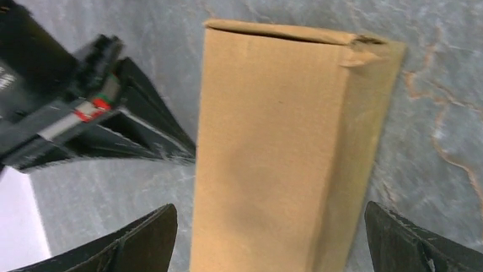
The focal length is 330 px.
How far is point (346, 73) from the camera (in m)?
0.133
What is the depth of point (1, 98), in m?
0.183
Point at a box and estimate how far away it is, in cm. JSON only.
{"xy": [295, 98], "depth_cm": 15.1}
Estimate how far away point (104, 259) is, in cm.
8.7
